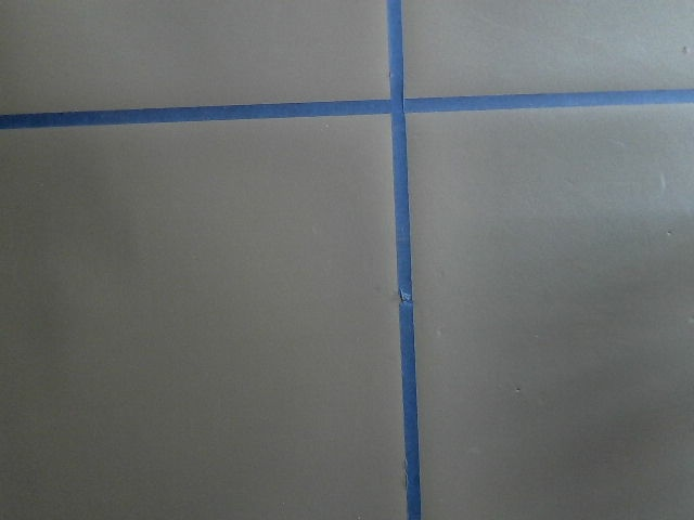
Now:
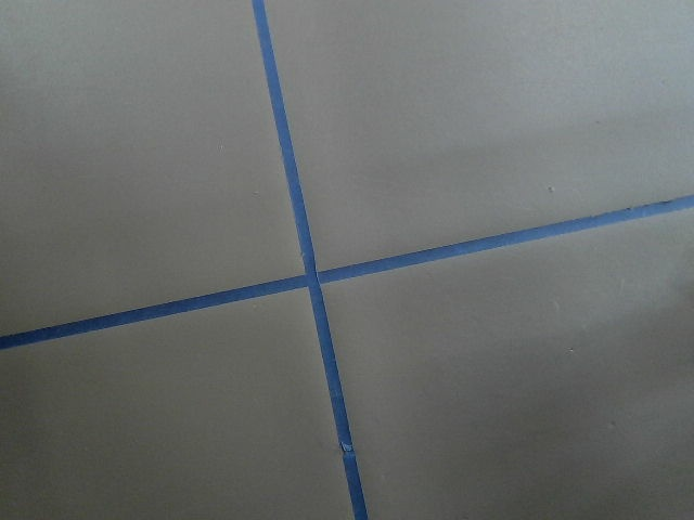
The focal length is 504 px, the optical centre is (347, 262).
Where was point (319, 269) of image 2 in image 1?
[406, 95]
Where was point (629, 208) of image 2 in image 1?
out of view
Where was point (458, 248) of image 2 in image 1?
[567, 98]
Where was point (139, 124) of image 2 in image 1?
out of view
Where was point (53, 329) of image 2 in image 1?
[97, 114]
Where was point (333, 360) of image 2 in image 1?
[406, 200]
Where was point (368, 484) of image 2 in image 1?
[421, 338]
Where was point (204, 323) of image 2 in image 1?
[268, 135]
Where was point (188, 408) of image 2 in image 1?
[238, 226]
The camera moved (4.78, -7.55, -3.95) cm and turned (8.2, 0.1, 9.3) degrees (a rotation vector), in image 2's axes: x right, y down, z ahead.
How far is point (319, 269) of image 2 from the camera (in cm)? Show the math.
Match in image 1: (406, 95)
Lens distortion: small
With the camera's turn undone = (406, 95) rotated by (-8.2, -0.1, -9.3) degrees = (382, 165)
Shift in y = 165 - 269 = -104 px
Pixels from centre = 165 - 262 = -97 px
Depth = (focal length · move down - pixels from centre · move ahead) / shift = (504 · (-7.55) - (-97) · (-3.95)) / (-104) = (-3805.2 - 383.15) / (-104) = -4188.35 / (-104) = 40.3 cm
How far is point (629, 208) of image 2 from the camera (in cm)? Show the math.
Match in image 1: out of view, so can't triangulate
Estimated depth ≈ 41.3 cm
